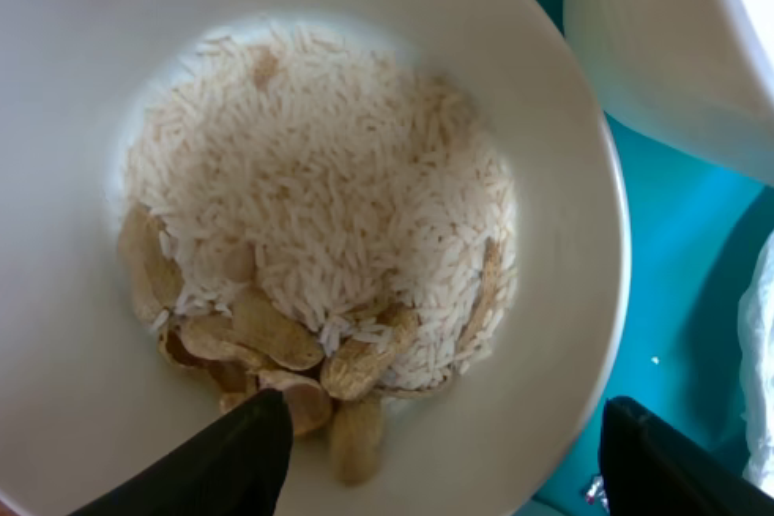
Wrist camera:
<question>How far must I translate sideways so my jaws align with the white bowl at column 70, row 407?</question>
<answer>Should be 7.2 centimetres left.</answer>
